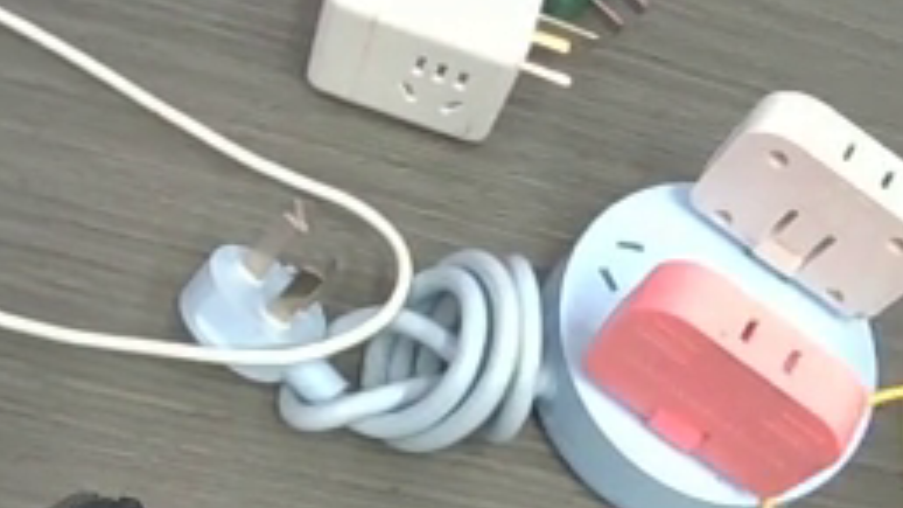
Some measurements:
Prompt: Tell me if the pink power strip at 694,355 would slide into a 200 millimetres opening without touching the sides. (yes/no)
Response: yes

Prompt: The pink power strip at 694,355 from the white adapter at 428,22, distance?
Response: 121 millimetres

